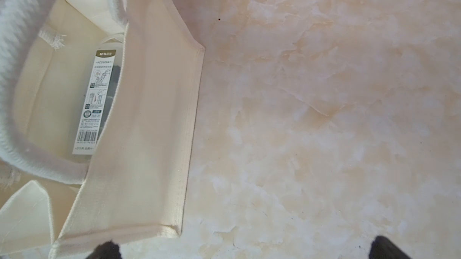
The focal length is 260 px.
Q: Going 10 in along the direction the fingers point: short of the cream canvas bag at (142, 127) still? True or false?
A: false
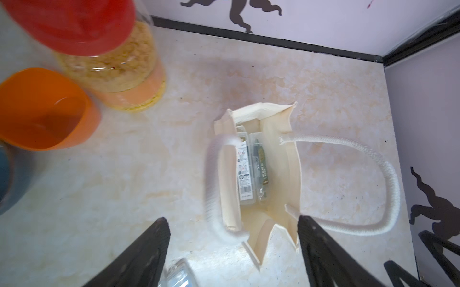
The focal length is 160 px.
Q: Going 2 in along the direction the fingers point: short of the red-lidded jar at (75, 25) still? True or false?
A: true
